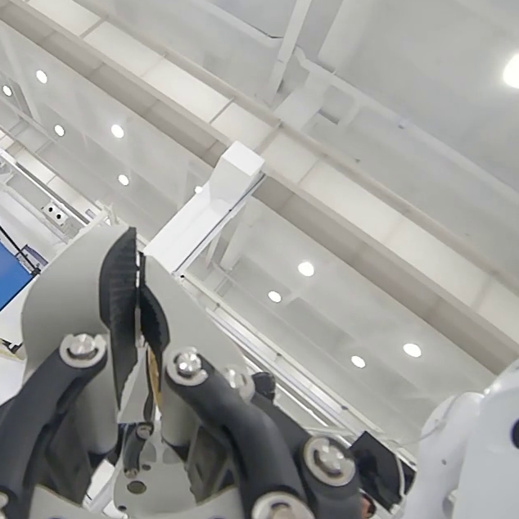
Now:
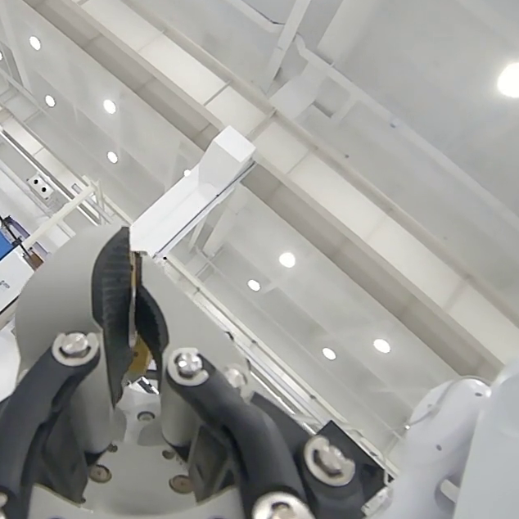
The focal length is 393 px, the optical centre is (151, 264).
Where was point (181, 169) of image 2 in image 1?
[192, 187]
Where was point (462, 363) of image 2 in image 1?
[497, 362]
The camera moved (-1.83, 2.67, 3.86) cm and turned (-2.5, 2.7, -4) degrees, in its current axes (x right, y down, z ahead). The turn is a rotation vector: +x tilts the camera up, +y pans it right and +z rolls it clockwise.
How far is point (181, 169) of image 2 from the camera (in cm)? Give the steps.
Same point in image 1: (192, 187)
Lens distortion: small
With the camera's turn undone = (192, 187) rotated by (2.5, -2.7, 4) degrees = (180, 172)
Parallax in y = 172 − 169 = 3 px, too small to triangulate
Depth by eye ≈ 632.0 cm
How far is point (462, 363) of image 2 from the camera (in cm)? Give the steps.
Same point in image 1: (497, 362)
Lens distortion: too large to triangulate
Depth by eye ≈ 500.1 cm
